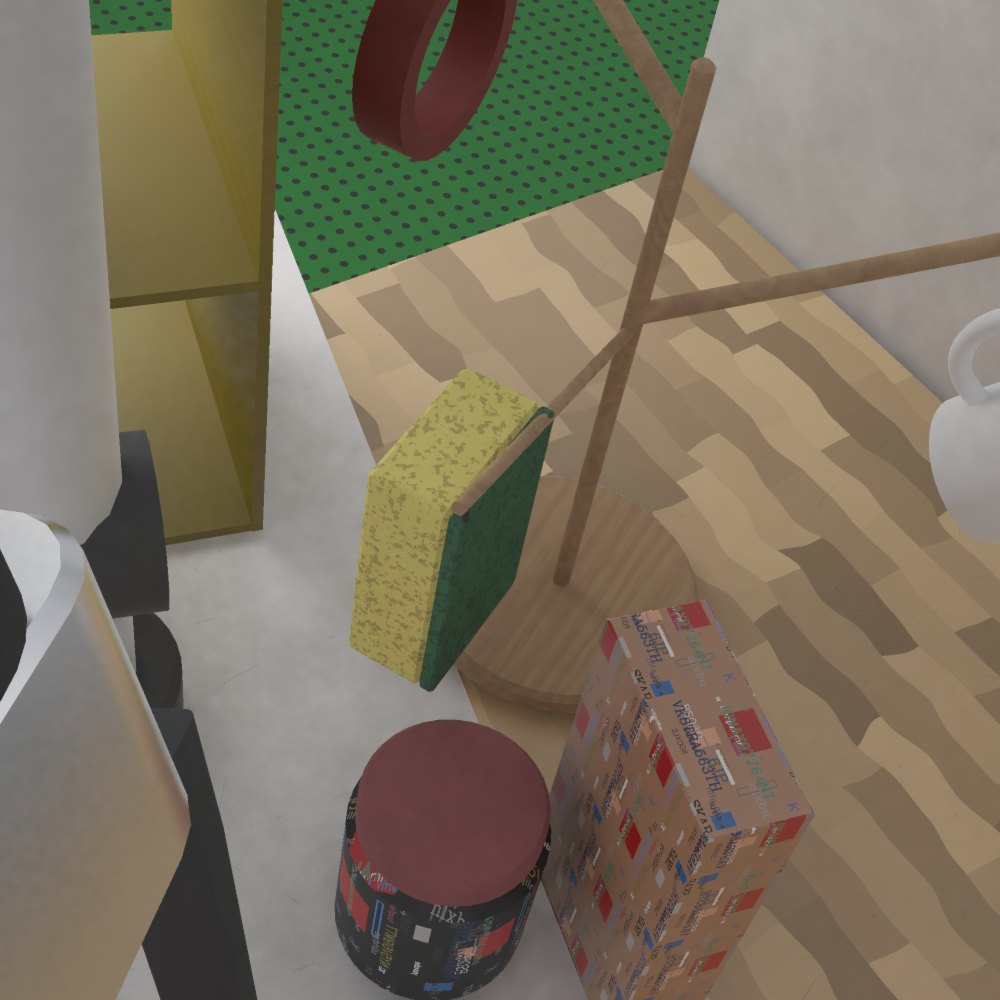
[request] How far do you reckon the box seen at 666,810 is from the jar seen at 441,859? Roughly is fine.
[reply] Roughly 9 centimeters.
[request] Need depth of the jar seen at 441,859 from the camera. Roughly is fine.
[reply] Roughly 57 centimeters.
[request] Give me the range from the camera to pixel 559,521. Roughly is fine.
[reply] Roughly 79 centimeters.
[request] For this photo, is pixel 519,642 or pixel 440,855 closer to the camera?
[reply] Pixel 440,855.
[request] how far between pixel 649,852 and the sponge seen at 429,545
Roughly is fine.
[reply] Roughly 13 centimeters.
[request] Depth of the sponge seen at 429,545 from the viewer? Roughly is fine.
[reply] Roughly 54 centimeters.
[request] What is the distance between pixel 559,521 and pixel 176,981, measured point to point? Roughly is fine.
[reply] Roughly 48 centimeters.
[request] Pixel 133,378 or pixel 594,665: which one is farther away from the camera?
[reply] Pixel 133,378.
